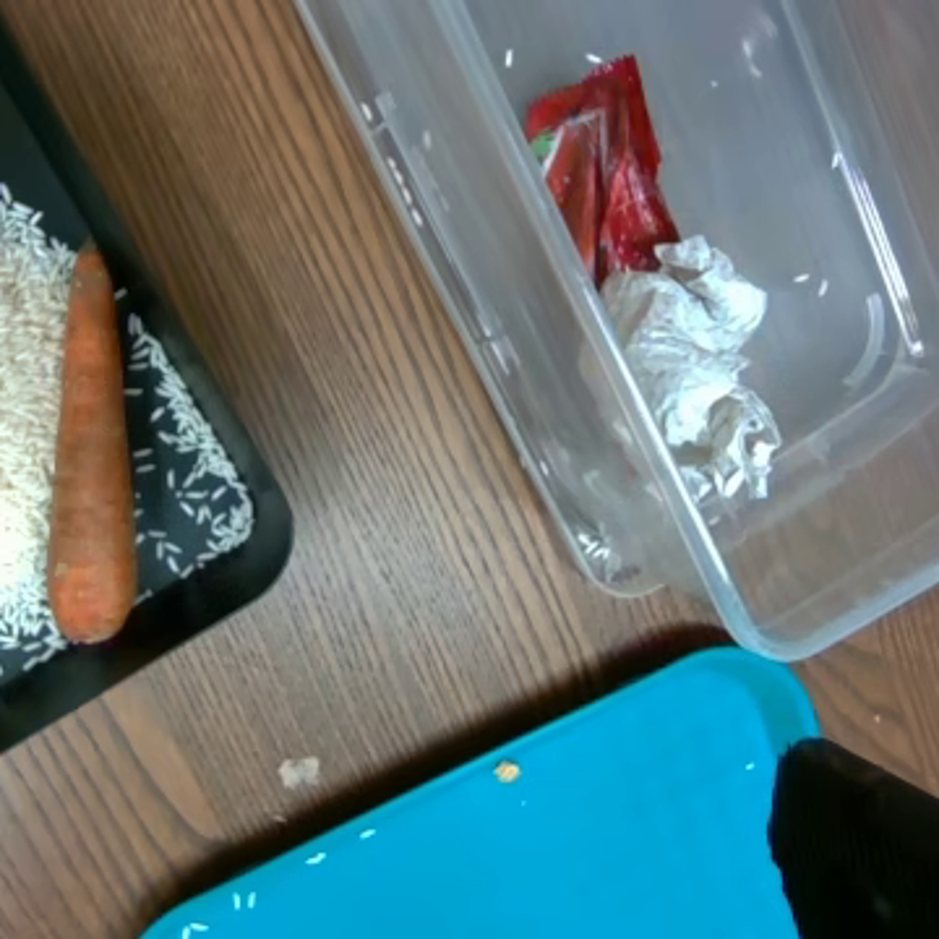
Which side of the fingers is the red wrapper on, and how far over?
73 mm right
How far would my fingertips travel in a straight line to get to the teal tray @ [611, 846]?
304 mm
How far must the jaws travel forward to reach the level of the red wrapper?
244 mm
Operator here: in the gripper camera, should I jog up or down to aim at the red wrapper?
Up
